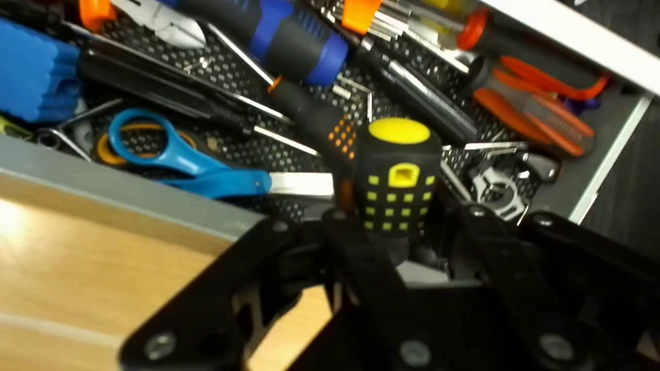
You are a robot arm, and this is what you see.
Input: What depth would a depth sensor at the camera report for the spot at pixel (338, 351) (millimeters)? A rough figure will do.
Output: 78 mm.
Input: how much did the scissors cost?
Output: Can't tell the price of the scissors from a photo.
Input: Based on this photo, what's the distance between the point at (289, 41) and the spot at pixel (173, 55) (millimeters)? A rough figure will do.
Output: 84 mm.
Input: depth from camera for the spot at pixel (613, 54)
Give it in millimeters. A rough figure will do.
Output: 236 mm.
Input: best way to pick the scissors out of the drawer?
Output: Grip them by the handle loops with the blades kept closed, and lift slowly so they don't snag on the tools around them.
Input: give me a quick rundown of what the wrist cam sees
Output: An open drawer full of hand tools, including scissors, pliers and several screwdriver-like tools, lying on a dark perforated liner. Black gripper parts fill the bottom of the view, in front of a black and yellow handle end. There's a light wood surface at the lower left.
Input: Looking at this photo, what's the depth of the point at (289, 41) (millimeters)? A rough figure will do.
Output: 230 mm.
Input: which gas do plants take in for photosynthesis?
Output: Carbon dioxide
